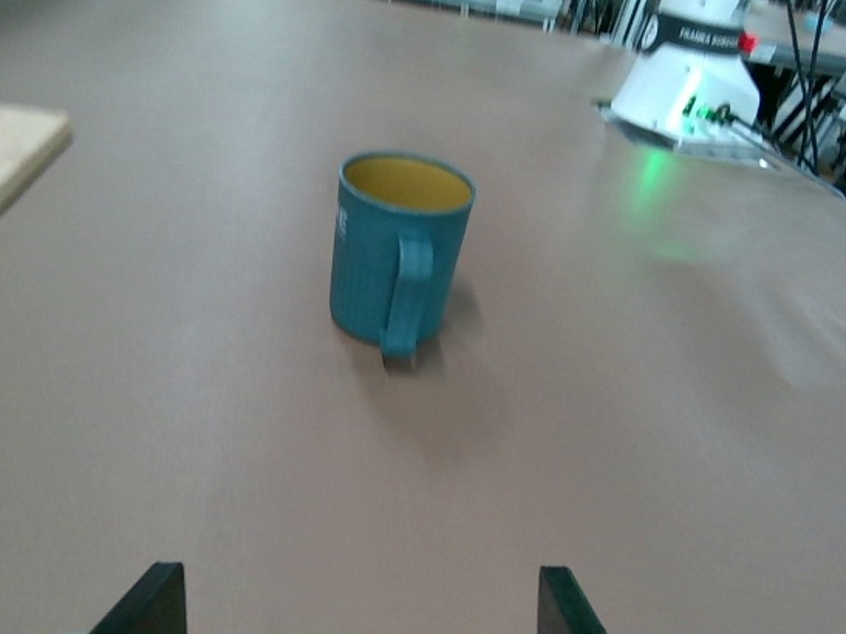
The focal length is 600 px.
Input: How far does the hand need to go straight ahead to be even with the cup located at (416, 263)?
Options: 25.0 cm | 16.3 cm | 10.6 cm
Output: 16.3 cm
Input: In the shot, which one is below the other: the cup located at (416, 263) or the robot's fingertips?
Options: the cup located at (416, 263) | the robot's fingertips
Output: the robot's fingertips
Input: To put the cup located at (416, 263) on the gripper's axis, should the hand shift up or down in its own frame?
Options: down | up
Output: up
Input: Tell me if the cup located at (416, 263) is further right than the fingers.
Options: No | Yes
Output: Yes
